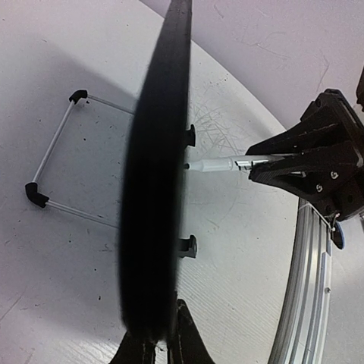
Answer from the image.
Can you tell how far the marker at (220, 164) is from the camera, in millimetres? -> 159 mm.
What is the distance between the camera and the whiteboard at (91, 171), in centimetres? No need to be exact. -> 25 cm.
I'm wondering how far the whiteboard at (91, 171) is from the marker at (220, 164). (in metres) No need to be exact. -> 0.15 m.
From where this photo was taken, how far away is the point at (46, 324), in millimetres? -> 158 mm.
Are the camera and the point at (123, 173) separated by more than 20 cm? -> Yep.
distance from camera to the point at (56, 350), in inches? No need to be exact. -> 6 in.
